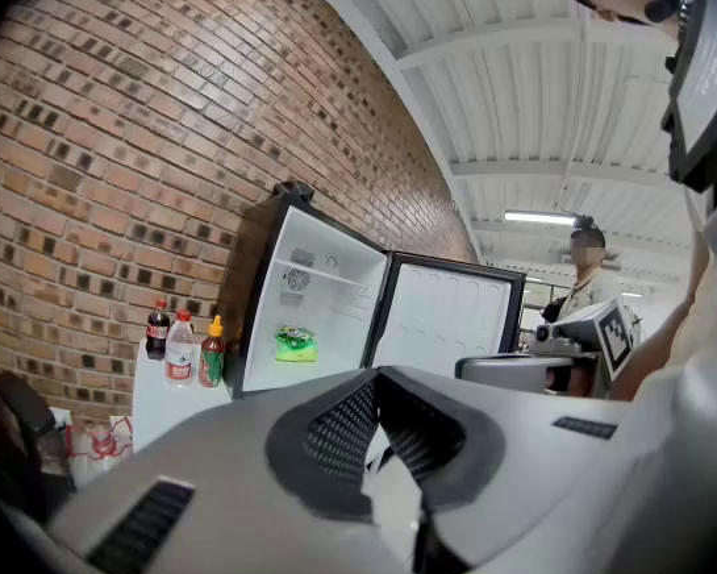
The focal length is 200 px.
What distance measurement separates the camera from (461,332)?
0.537m

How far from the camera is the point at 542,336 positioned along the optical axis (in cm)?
16.5

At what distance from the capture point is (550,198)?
1.896m

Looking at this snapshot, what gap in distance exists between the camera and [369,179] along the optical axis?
108.2cm

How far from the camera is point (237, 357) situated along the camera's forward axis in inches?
15.54

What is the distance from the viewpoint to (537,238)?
2781 mm

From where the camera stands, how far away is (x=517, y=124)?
123.5 centimetres

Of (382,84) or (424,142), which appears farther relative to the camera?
(424,142)

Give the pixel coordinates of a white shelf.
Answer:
[333, 277]

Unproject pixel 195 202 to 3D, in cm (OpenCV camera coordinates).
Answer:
(-51.8, -25.3, 49.9)

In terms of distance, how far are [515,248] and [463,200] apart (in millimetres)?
1665

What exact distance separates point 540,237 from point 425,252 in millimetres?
2709

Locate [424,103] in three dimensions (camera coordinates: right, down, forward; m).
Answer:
(0.599, -1.734, 1.365)

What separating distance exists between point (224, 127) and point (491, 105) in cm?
219.2

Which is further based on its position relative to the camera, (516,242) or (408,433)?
(516,242)

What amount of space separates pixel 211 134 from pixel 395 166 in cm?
116.6

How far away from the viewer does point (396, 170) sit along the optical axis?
1279 mm

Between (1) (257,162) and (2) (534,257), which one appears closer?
(1) (257,162)
